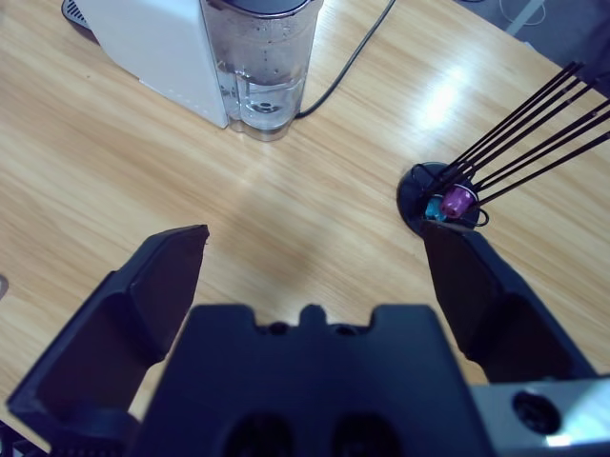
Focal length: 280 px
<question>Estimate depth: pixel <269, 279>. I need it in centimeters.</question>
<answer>roughly 32.0cm</answer>
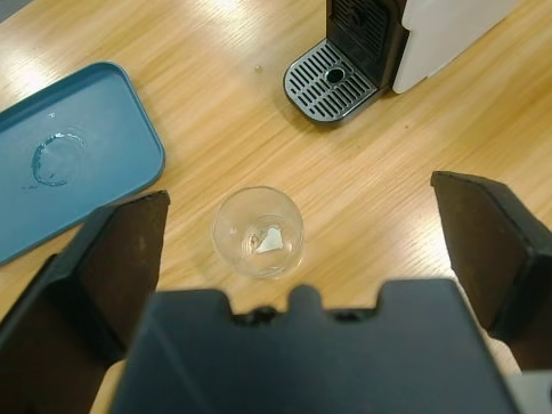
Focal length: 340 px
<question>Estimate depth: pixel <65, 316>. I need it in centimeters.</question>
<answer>roughly 7.7cm</answer>
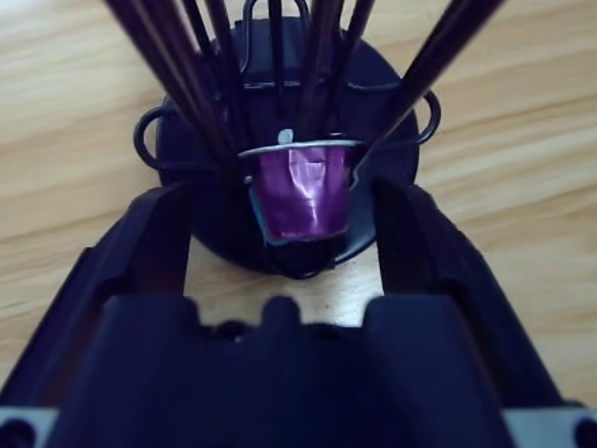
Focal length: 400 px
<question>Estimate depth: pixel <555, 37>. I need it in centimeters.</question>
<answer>roughly 18.4cm</answer>
